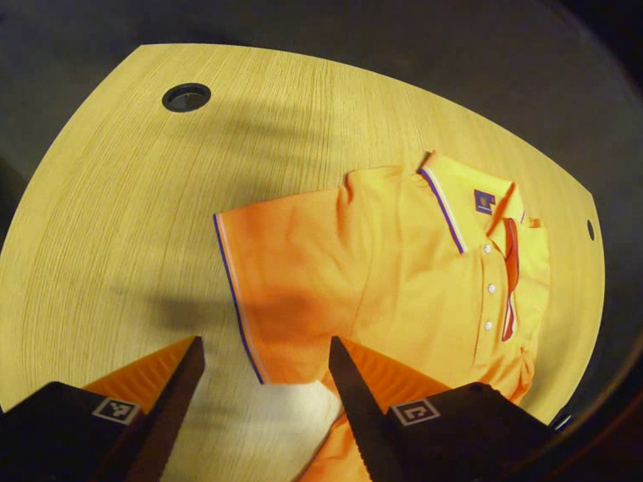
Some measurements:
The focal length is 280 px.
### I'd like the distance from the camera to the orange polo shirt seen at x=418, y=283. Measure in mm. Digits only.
223

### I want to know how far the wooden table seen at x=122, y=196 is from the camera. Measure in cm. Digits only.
18.6

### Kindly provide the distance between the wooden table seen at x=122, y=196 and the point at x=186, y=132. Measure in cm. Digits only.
9.5

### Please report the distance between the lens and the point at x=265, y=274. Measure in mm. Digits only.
203

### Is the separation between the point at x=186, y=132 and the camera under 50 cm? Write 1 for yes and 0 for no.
1

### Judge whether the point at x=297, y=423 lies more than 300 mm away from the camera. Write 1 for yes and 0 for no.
0

